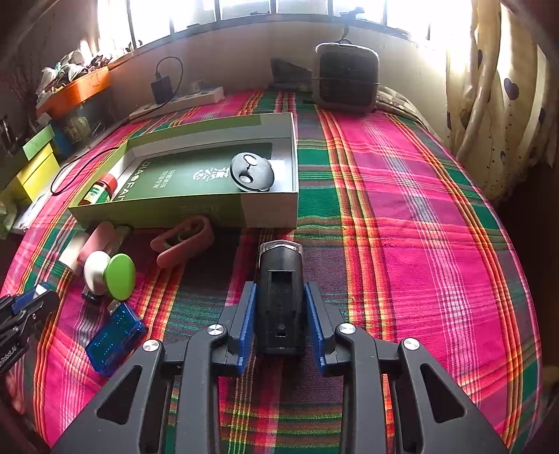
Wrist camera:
- estimated 3D distance, the red-capped bottle at (100, 190) to the blue USB module at (115, 335): 0.16 m
- measured depth of the grey round gadget at (251, 173): 0.18 m
- the red-capped bottle at (100, 190) or the green-and-white knob at (112, 272) farther away: the red-capped bottle
- pixel (391, 337) observed depth: 0.10 m
- straight-line distance the grey round gadget at (251, 173) to the green-and-white knob at (112, 272): 0.14 m
- pixel (227, 366) range from camera: 0.07 m
